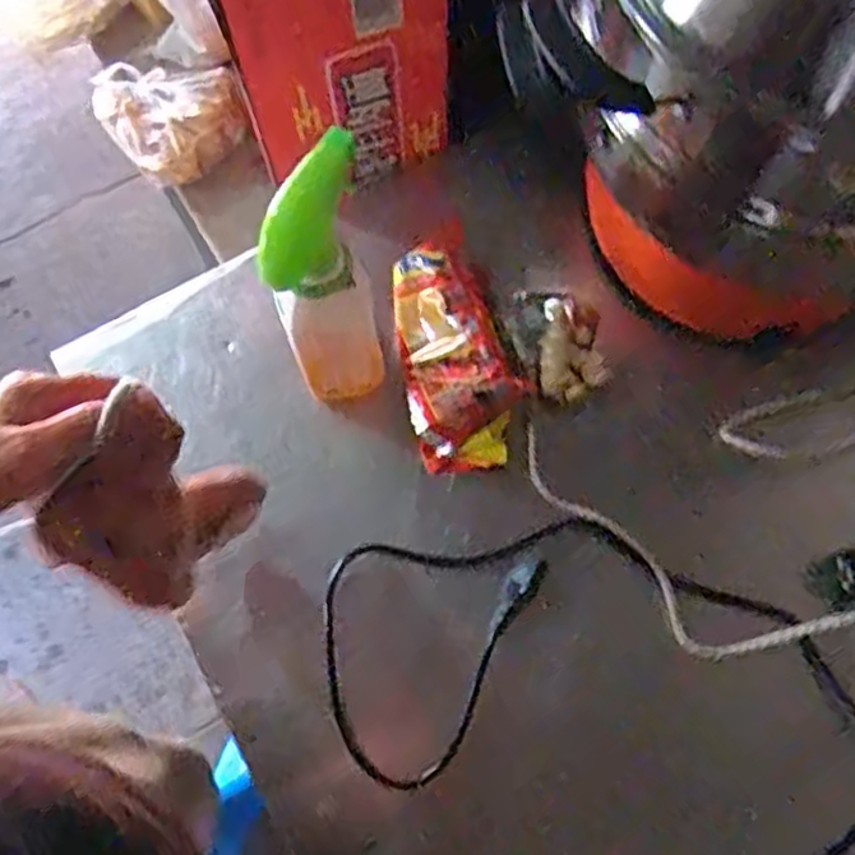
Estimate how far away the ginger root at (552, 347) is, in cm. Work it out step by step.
Edges: (558, 291), (558, 404)
Real span: about 9.2 cm
Span in pixels = 404 - 291 = 113 px
Focal length: about 850 px
Depth = focal length * real span / span in pixels = 850 * 9.2 / 113 = 69.2 cm
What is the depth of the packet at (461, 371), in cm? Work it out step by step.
Edges: (442, 242), (482, 469)
Real span: about 18.1 cm
Span in pixels = sqrt((482 - 442)^2 + (469 - 242)^2) = 230 px
Depth = focal length * real span / span in pixels = 850 * 18.1 / 230 = 66.9 cm
